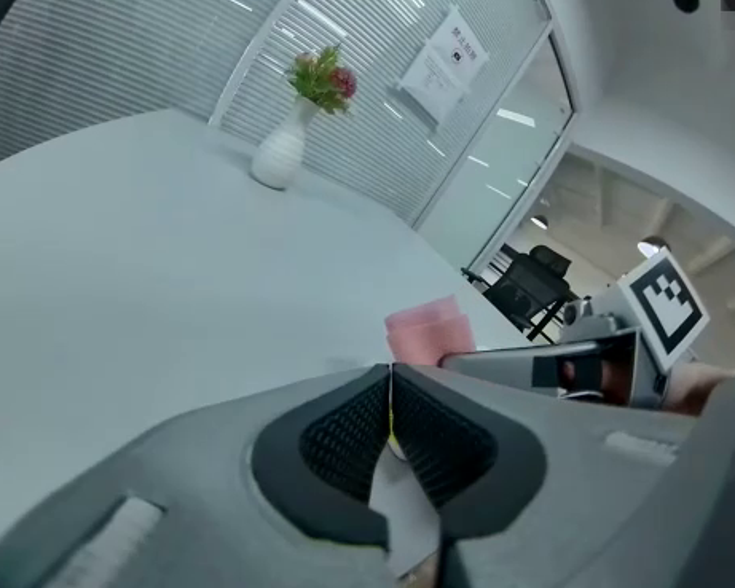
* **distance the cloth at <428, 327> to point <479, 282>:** 195.3 centimetres
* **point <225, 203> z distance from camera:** 32.3 centimetres
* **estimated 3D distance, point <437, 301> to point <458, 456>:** 12.0 centimetres
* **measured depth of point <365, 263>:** 43.3 centimetres
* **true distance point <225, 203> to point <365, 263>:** 25.2 centimetres
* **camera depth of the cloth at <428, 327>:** 17.3 centimetres
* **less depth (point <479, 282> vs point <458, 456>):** point <458, 456>
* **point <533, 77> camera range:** 98.5 centimetres
